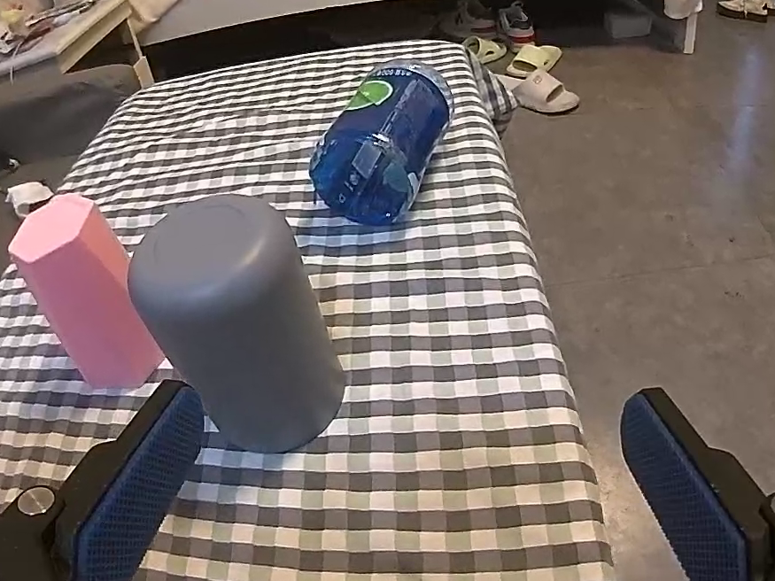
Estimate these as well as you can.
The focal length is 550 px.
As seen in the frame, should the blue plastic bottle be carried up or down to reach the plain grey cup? down
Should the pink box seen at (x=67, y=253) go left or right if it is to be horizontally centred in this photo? right
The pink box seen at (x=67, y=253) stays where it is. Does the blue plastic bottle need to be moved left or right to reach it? left
